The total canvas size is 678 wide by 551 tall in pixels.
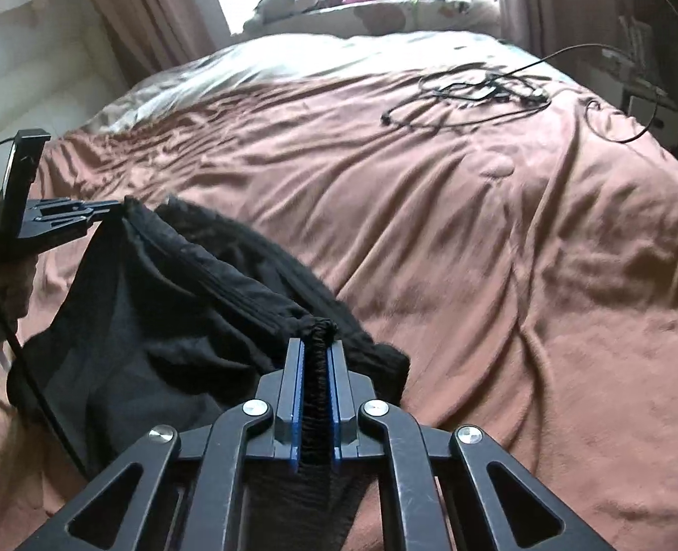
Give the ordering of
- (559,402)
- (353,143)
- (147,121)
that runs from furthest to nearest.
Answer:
1. (147,121)
2. (353,143)
3. (559,402)

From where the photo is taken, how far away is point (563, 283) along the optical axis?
181 millimetres

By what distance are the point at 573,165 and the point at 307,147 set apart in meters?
0.315

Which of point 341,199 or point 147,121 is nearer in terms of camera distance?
point 341,199

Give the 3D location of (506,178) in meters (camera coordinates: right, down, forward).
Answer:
(0.152, -0.086, 0.245)

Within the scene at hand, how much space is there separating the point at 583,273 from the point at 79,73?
1.559 meters

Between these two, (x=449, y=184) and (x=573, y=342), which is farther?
(x=449, y=184)

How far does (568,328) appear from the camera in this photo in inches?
6.48

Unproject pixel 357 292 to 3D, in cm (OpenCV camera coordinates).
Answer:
(1.3, 1.2, 22.6)

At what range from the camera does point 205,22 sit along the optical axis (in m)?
0.775

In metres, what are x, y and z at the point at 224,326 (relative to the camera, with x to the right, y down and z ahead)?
(-0.066, 0.030, 0.174)

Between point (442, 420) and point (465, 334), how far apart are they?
2.21 inches

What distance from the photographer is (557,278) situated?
0.184 m

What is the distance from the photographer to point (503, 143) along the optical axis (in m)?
0.284

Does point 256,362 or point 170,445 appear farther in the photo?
point 256,362

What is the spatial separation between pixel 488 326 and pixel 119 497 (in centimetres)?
19.9

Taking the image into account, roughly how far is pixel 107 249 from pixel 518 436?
31.7 centimetres

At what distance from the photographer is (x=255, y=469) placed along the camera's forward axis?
0.065m

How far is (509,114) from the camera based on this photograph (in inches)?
12.91

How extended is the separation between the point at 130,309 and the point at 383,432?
19.8 centimetres

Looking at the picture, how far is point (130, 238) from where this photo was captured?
205 millimetres

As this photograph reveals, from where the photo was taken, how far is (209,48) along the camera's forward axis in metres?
0.860

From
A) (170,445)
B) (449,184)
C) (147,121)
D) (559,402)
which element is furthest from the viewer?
(147,121)
